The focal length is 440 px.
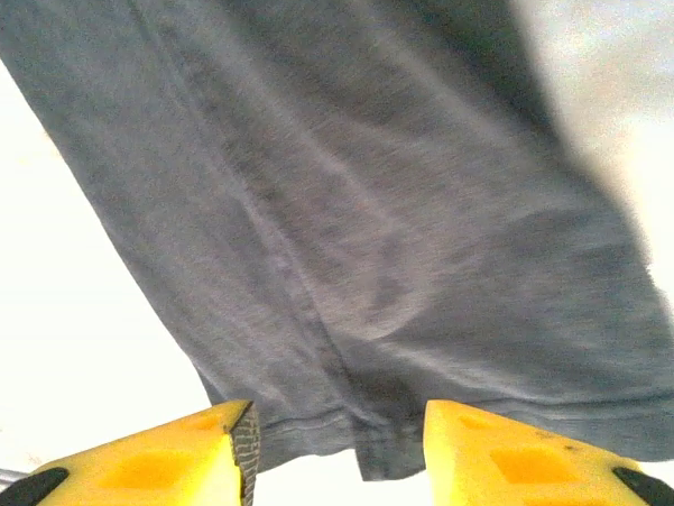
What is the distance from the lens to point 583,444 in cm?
7.1

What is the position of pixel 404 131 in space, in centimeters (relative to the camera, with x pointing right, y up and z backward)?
(2.4, 4.4, -15.9)

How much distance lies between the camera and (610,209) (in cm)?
13.9

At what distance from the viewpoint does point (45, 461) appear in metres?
0.448

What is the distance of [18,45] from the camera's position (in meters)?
0.227

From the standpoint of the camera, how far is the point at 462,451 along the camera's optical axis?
70mm

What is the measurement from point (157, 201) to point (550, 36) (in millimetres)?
187

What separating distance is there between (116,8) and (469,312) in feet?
0.654

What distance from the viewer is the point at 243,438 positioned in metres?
0.087

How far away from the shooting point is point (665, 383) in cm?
15.2

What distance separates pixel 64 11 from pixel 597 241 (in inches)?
9.74

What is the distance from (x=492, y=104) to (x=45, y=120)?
23.4 cm

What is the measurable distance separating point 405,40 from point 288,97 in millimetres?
50

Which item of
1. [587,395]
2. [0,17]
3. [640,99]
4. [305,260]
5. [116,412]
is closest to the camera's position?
[640,99]

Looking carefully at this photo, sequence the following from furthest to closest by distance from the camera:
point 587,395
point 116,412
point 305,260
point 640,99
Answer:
point 116,412, point 305,260, point 587,395, point 640,99

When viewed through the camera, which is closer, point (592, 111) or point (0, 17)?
point (592, 111)

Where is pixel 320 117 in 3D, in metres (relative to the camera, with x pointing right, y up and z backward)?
(-0.007, 0.052, -0.171)

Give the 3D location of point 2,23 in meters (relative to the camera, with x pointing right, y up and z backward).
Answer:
(-0.171, 0.118, -0.225)

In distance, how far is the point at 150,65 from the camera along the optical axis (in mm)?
196

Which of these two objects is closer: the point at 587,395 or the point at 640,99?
the point at 640,99

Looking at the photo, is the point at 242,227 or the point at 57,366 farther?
the point at 57,366

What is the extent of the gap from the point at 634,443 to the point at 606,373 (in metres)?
0.032

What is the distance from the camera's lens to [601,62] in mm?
126
